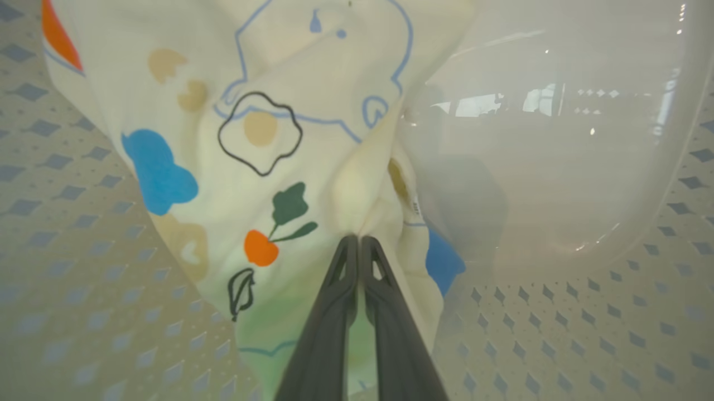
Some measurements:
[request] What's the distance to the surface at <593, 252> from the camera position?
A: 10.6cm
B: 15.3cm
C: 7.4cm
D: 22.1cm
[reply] B
